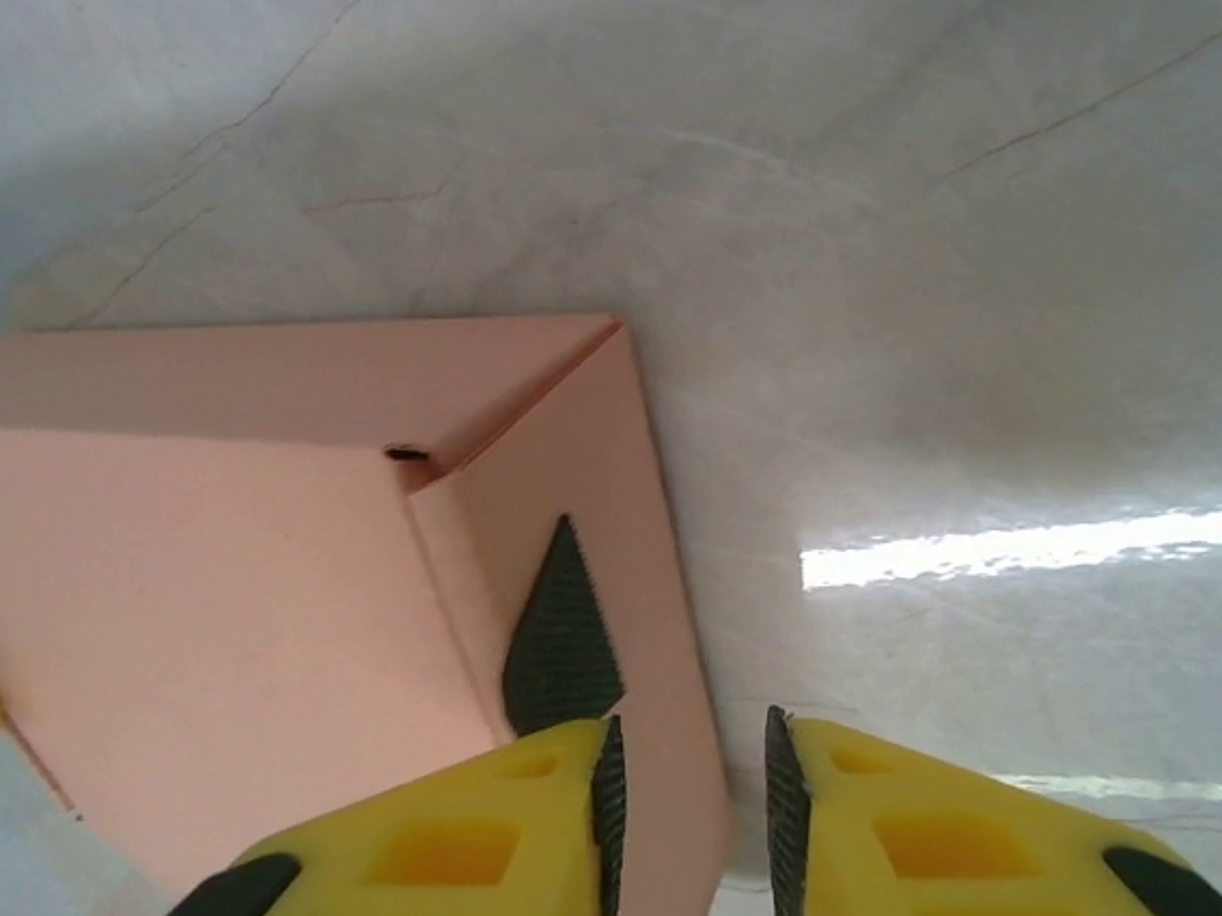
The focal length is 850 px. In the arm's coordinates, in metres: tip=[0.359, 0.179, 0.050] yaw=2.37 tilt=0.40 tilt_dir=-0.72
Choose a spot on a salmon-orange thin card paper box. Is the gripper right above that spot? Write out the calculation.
Salmon-orange thin card paper box: pixel (281, 531)
Going straight down, the gripper lands at: (796, 566)
Gap right in the image ~ -0.055 m
Gap up in the image ~ 0.016 m
Image right, in the arm's axes = (cos(yaw), sin(yaw)) = (cos(2.37), sin(2.37)) = (-0.717, 0.697)
Image up, in the arm's axes = (-sin(yaw), cos(yaw)) = (-0.697, -0.717)
Move = gap right * image right + gap up * image up = -0.055 * (-0.717, 0.697) + 0.016 * (-0.697, -0.717) = (0.028, -0.050) m
Goal = tip + move = (0.359, 0.179) + (0.028, -0.050) = (0.387, 0.129) m
Length of the move = sqrt(0.028**2 + (-0.050)**2) = 0.057 m
Lined up (within 0.02 m)? 0.057 >= 0.02, so no
